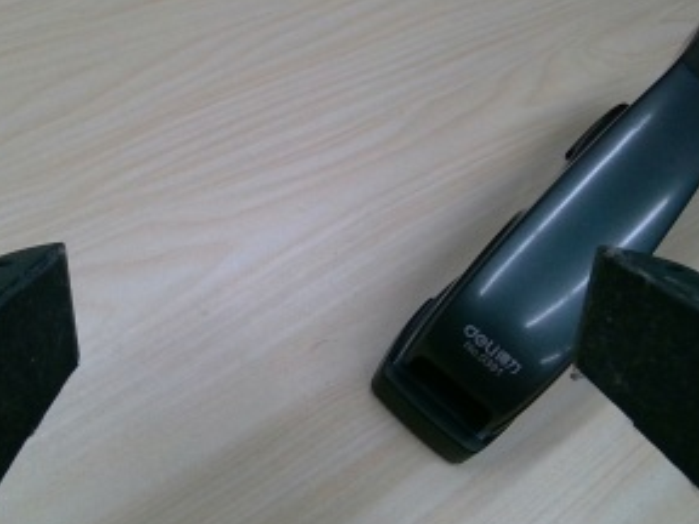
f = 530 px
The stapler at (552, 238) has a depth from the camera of 18.9 centimeters.
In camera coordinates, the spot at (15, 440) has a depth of 7.0 centimeters.
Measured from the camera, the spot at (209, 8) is 30.9 centimeters away.
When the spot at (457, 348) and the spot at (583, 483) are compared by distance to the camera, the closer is the spot at (457, 348).
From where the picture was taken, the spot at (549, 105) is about 32.4 centimeters away.
